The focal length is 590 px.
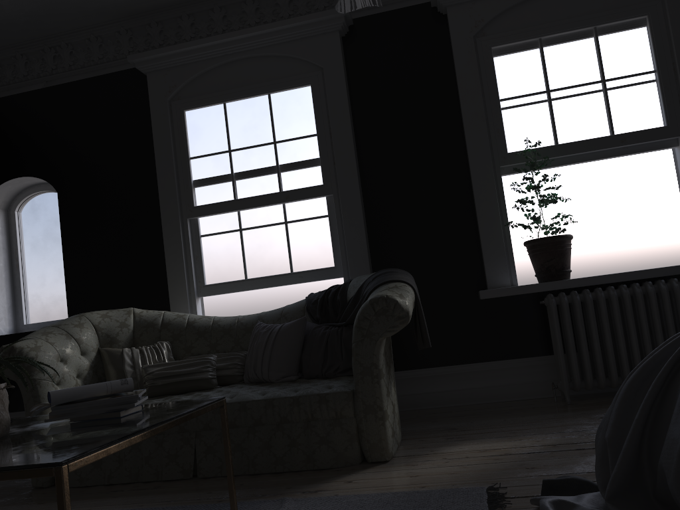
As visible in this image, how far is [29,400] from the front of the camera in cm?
380

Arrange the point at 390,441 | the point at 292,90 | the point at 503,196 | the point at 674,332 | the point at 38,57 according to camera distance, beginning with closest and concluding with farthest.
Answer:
the point at 390,441 < the point at 674,332 < the point at 503,196 < the point at 292,90 < the point at 38,57

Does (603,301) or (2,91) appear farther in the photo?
(2,91)

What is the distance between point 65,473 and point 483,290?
360cm

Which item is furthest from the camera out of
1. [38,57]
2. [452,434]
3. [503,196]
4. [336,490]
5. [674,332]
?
[38,57]

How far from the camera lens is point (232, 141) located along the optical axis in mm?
5325

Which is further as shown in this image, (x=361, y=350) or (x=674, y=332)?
(x=674, y=332)

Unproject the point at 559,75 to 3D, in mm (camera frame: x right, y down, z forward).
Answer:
(1787, -1558, 4794)

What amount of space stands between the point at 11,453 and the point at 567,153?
14.2 feet

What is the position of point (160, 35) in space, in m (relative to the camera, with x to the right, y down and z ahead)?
(-1.70, -2.19, 5.58)

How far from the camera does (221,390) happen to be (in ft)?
13.1

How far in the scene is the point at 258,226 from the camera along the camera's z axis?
17.3 ft

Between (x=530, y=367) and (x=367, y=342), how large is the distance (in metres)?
2.00

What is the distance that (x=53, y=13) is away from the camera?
5369 millimetres

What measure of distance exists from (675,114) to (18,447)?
4.85m

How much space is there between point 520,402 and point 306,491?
2.32 metres

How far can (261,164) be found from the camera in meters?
5.26

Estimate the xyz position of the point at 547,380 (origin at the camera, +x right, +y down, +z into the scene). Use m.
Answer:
(1.67, 0.91, 4.73)

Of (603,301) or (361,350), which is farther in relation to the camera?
(603,301)

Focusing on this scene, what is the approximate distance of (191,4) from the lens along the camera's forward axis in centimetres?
546

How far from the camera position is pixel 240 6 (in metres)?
5.42

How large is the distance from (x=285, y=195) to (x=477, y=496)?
10.7 ft

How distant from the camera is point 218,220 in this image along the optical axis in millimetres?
5367
